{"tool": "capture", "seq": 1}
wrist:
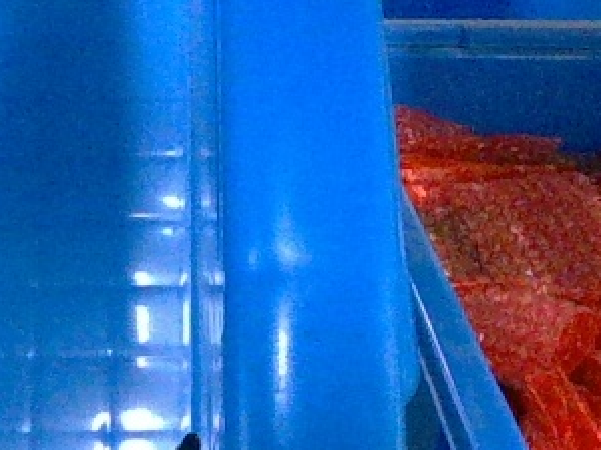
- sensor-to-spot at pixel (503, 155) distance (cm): 58.1
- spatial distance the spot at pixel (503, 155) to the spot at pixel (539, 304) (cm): 17.3
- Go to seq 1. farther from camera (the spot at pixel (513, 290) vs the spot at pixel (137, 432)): spot at pixel (513, 290)
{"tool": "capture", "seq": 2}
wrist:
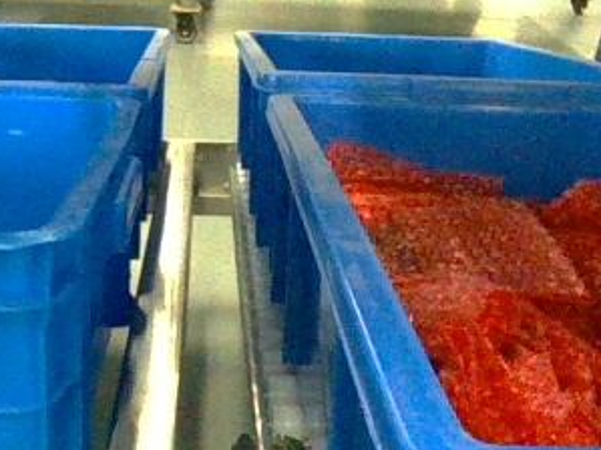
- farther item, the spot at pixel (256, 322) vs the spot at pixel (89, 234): spot at pixel (256, 322)
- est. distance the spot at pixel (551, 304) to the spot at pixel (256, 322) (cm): 22.7
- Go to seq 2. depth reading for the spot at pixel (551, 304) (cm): 48.7
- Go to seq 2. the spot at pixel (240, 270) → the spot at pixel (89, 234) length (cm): 37.8
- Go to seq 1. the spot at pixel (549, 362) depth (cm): 41.0
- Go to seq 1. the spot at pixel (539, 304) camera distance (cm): 43.4
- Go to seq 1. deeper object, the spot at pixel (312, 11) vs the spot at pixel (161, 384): spot at pixel (161, 384)
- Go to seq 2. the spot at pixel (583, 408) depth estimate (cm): 37.7
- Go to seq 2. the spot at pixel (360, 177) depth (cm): 59.0
